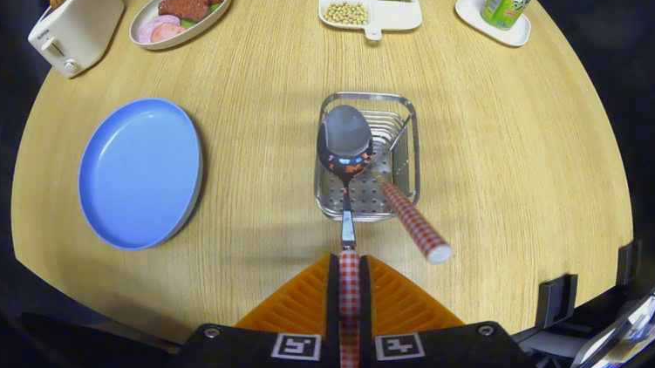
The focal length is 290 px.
1. What's the depth of the spot at pixel (537,228) in this frame? Roughly is fine.
10 inches, roughly.
2. I want to know how far the blue plate near (139,172) is from the spoon near (344,143). Roughly is fine.
Approximately 11 inches.
3. how far away is the spot at pixel (507,95) from the camera in this shot
Roughly is fine.
The camera is 12 inches from the spot at pixel (507,95).
4. Find the distance between the round wooden table near (518,167) and the spot at pixel (507,95). Roughly is fine.
Roughly 5 inches.
